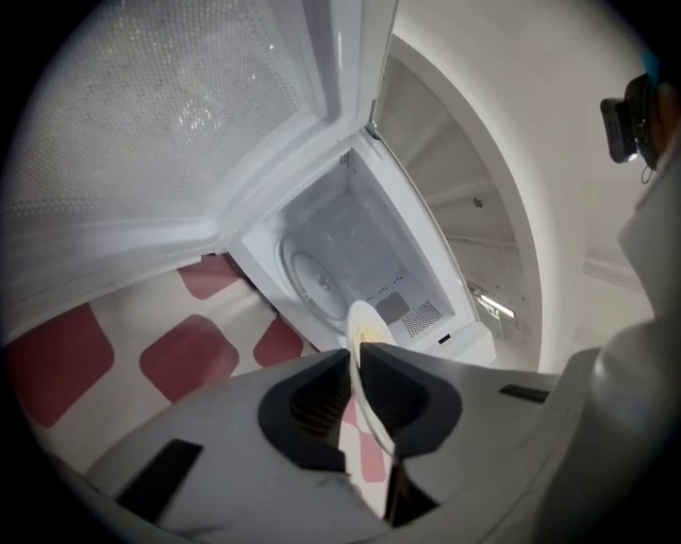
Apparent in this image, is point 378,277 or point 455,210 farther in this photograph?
point 455,210

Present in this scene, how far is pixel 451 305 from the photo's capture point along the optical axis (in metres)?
0.212

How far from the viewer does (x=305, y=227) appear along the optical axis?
0.416 m

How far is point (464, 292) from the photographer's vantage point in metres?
0.206

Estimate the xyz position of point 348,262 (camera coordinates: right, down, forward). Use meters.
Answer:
(0.000, -0.013, 0.460)

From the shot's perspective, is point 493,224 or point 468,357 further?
point 493,224

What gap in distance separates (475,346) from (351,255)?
357mm

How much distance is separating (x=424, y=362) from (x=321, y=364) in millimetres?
53

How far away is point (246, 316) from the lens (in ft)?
0.576

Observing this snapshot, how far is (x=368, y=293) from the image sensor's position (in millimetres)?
485

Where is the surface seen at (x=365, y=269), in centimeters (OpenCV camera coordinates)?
(5.0, 0.6, 46.6)

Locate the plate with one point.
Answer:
[362, 324]

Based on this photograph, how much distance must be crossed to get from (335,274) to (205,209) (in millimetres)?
377

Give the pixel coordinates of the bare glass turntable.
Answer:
(314, 281)

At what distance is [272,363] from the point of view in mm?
166

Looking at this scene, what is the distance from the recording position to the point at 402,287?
39.7cm

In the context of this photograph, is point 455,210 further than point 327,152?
Yes

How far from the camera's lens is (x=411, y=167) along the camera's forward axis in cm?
319.3

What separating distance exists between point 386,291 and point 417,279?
0.095 meters
